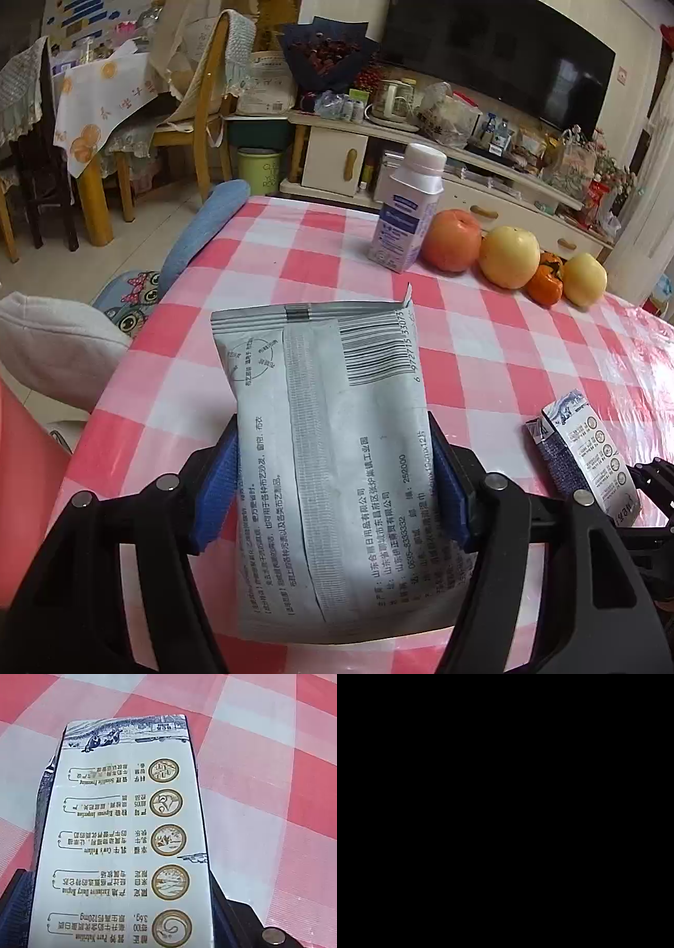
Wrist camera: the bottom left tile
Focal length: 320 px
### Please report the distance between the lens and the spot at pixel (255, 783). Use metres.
About 0.165m

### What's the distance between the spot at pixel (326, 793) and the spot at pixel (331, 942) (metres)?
About 0.085m

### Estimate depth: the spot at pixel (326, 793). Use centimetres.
About 16.8cm

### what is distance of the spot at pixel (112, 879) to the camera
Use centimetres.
About 9.3cm

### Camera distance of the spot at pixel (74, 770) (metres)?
About 0.117m

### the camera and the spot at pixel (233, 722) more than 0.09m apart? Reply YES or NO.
YES

